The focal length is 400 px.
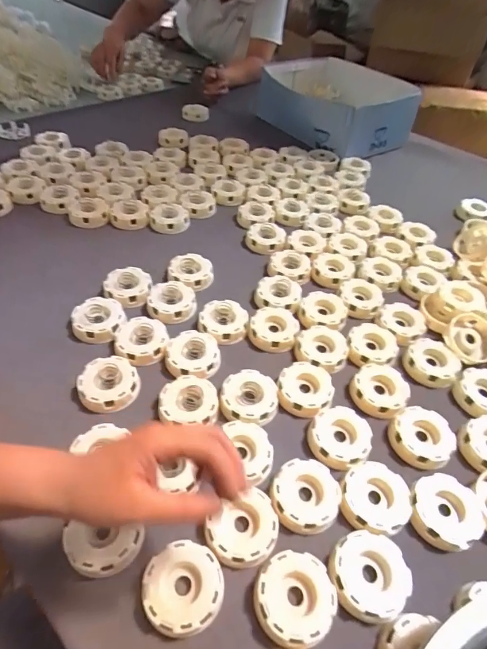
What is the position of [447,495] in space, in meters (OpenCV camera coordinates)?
(0.206, 0.173, 0.402)

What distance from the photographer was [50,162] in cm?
78.6

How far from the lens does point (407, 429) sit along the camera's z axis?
450 mm

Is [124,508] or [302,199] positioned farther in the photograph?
[302,199]

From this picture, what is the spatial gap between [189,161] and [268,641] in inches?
32.32

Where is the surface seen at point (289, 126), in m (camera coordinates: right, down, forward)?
(0.116, -0.498, 1.000)

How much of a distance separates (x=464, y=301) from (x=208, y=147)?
62.8 centimetres

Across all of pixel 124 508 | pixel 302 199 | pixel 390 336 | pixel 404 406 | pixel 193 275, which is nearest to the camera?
pixel 124 508

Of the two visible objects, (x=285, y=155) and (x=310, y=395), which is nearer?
(x=310, y=395)

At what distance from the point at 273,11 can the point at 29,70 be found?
28.29 inches

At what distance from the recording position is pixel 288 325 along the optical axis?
538 mm

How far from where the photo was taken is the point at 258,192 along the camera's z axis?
78.0cm

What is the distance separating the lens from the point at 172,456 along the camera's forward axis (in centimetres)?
26.2

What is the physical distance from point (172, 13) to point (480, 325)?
5.064 ft

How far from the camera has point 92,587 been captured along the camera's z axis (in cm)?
34.1

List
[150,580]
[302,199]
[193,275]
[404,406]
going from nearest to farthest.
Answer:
[150,580], [404,406], [193,275], [302,199]

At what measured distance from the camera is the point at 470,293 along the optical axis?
0.575 meters

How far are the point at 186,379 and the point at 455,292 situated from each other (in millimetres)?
414

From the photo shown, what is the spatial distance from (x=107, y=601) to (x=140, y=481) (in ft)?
0.533

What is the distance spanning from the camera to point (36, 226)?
2.318 ft

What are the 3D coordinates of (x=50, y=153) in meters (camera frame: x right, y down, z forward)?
(-0.394, -0.349, 0.813)

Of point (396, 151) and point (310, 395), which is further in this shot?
point (396, 151)

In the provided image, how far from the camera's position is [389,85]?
3.310ft
